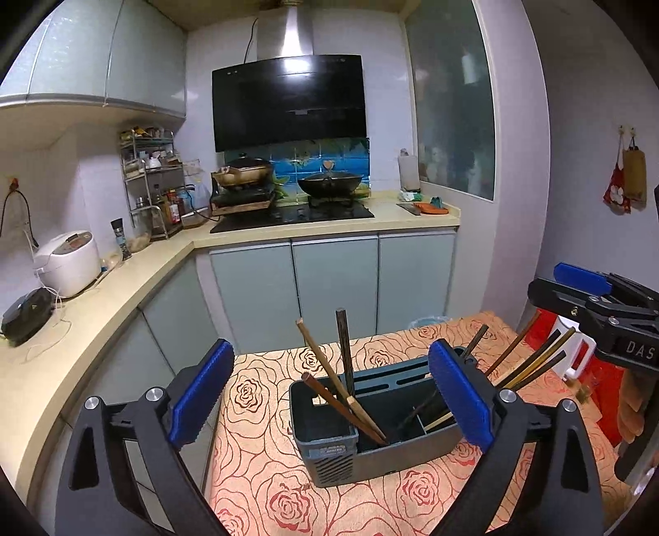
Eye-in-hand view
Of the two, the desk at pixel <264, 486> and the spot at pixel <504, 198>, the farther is the spot at pixel <504, 198>.
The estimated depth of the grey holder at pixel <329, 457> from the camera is 20 centimeters.
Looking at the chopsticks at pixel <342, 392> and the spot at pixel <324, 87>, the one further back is the spot at pixel <324, 87>.
